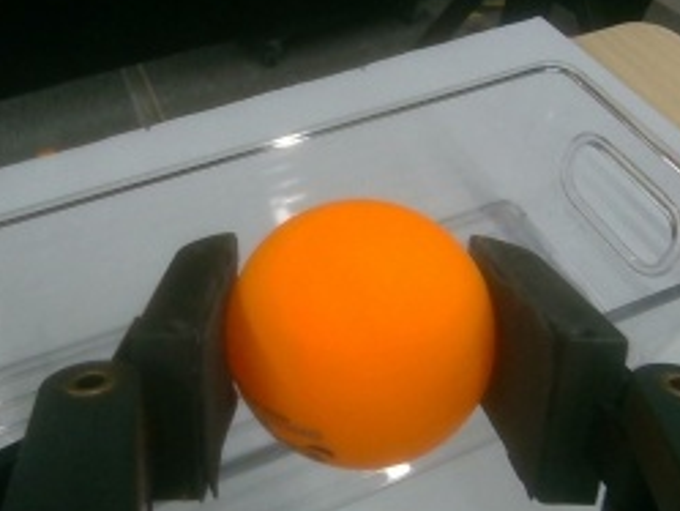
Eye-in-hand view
nearer the camera? pixel x=178, y=318 or pixel x=214, y=132
pixel x=178, y=318
nearer the camera? pixel x=580, y=173 or pixel x=189, y=195
pixel x=189, y=195
nearer the camera? pixel x=260, y=198 or pixel x=503, y=143
pixel x=260, y=198
Pixel x=151, y=132 — depth in mm? A rough figure will do. Digits only.
300
What's the distance between pixel x=260, y=198 and pixel x=189, y=195 in mm? A rough figure will do. Digits only.
27
I need the actual distance from pixel x=151, y=132 to pixel x=580, y=173, not the on-screen one. (in mm) A rough figure will do. Digits only.
203
Tell me the distance between pixel x=214, y=132 and pixel x=503, y=143. (in mm) A rough figure will do. Digits only.
145
